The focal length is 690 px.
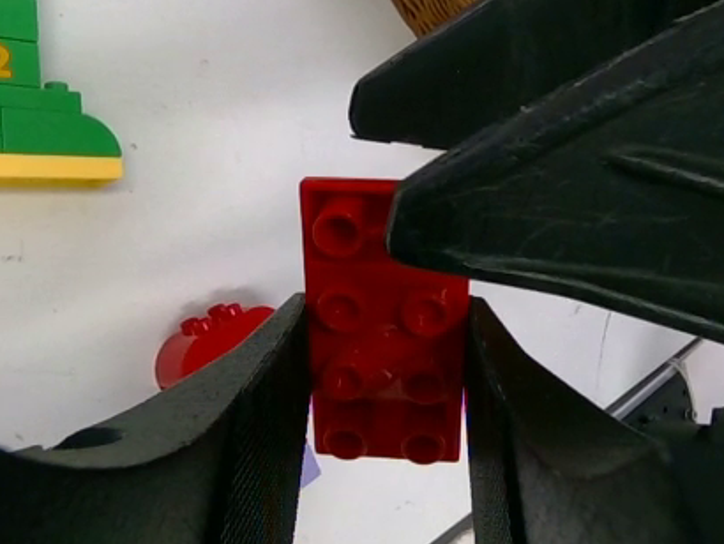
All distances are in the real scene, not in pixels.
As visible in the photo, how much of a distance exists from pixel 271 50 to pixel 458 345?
310 millimetres

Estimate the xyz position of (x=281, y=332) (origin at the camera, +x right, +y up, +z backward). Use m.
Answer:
(-0.013, -0.010, -0.118)

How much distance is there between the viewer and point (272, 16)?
15.77 inches

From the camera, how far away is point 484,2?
0.459ft

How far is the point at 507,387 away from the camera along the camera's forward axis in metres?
0.094

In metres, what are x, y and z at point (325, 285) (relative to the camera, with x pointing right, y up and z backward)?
(-0.007, -0.002, -0.132)

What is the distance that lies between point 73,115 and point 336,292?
0.220m

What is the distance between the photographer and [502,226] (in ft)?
0.329

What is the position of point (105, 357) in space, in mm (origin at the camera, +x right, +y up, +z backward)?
(-119, -39, -334)

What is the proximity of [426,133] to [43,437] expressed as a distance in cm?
24.7

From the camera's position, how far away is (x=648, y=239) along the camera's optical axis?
0.102 meters

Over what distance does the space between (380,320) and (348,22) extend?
1.140 feet

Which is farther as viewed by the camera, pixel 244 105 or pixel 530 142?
pixel 244 105

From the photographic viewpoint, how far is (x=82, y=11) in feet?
1.097

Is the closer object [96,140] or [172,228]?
[96,140]

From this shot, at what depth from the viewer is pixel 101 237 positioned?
336 mm

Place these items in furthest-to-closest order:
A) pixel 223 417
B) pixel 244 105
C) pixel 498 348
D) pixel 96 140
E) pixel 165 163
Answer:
pixel 244 105 → pixel 165 163 → pixel 96 140 → pixel 498 348 → pixel 223 417

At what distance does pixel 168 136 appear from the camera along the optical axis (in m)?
0.358

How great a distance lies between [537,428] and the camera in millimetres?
78

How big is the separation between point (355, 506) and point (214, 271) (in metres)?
0.163

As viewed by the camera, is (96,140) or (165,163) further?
(165,163)

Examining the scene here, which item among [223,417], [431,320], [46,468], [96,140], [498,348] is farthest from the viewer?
[96,140]

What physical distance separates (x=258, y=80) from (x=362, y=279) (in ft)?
0.955
